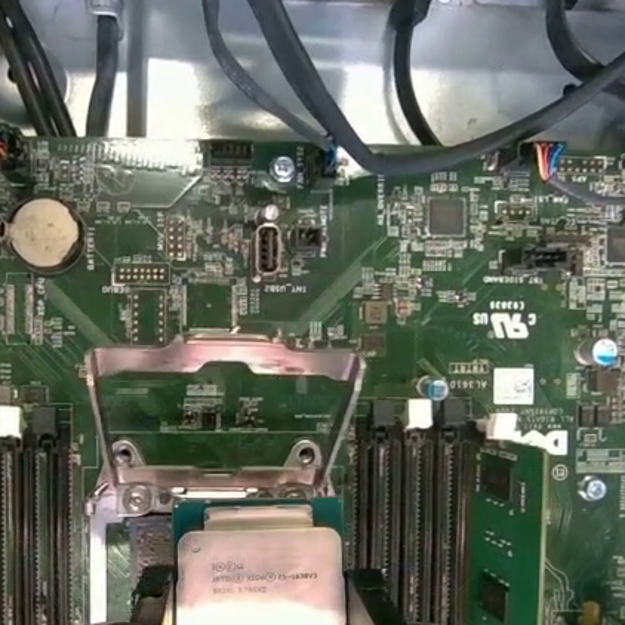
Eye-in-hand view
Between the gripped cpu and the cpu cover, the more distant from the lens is the cpu cover.
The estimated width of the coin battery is 2.0 cm.
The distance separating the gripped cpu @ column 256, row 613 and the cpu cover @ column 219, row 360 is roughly 7.2 cm.
